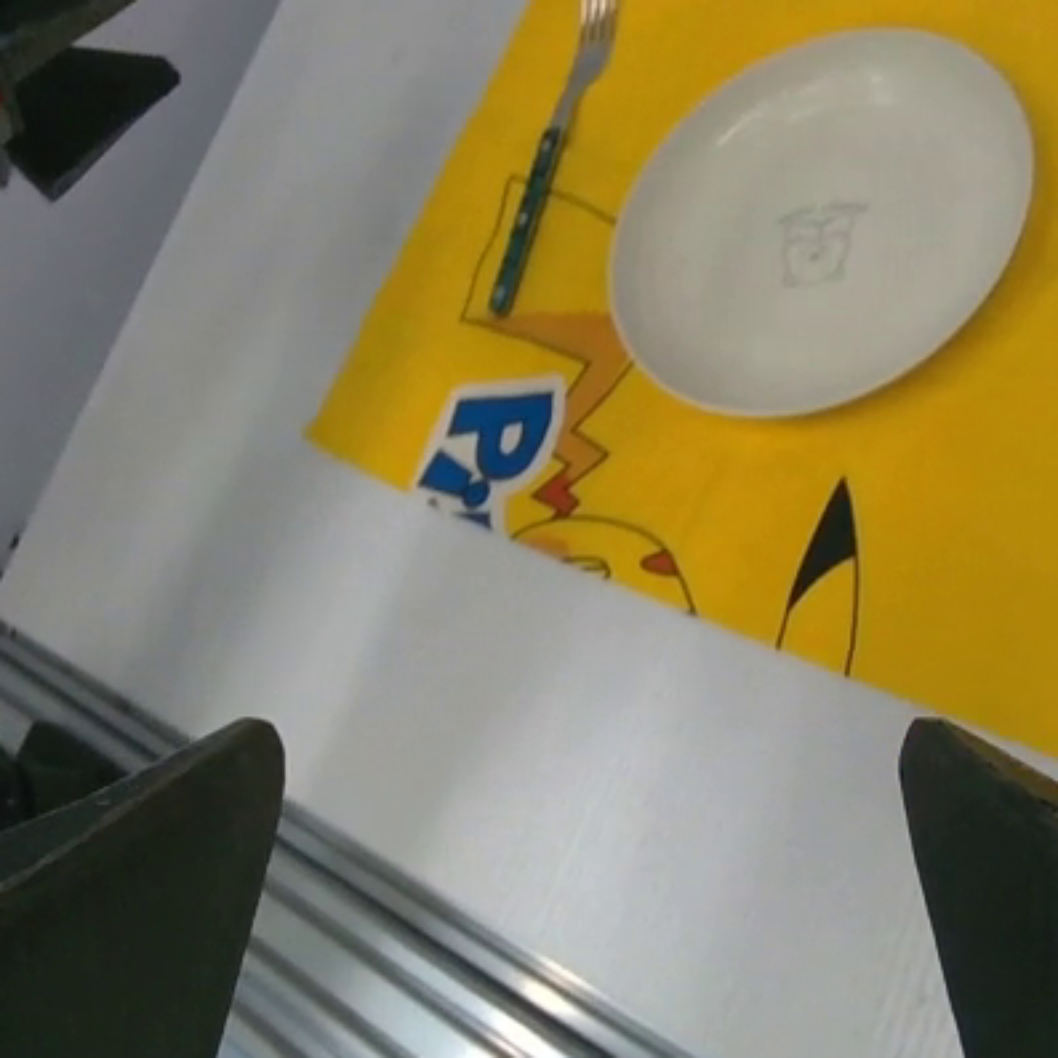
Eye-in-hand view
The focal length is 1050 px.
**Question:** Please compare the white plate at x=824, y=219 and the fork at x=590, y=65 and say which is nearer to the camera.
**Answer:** I'd say the white plate.

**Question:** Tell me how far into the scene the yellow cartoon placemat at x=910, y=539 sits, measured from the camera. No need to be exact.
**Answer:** The camera is 43 cm from the yellow cartoon placemat at x=910, y=539.

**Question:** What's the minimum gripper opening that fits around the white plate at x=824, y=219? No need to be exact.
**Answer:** Maybe 20 cm.

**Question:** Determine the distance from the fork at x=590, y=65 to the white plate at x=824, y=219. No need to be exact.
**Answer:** Around 21 cm, point to point.

